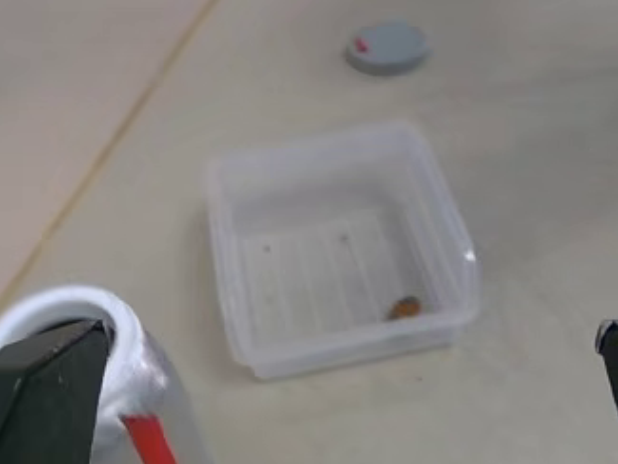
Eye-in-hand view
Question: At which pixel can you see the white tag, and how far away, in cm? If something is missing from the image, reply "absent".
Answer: absent

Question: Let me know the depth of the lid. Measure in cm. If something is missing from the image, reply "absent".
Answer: 44.1

